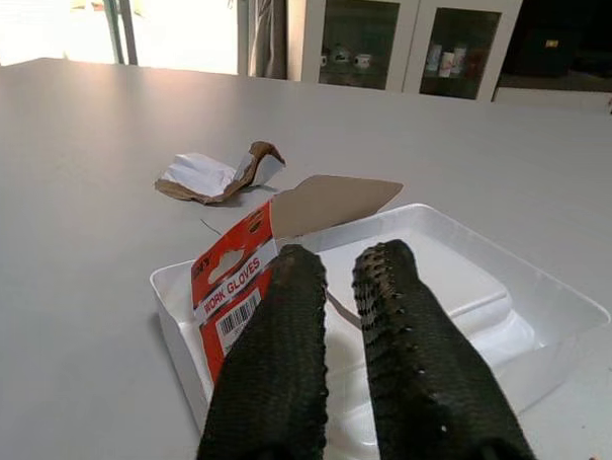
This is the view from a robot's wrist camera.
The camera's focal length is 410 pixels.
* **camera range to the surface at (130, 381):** 14.9 cm
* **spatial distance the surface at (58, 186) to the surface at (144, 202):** 6.3 cm
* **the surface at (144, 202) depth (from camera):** 26.6 cm
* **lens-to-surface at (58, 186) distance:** 27.5 cm
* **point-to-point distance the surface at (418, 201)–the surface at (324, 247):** 12.5 cm
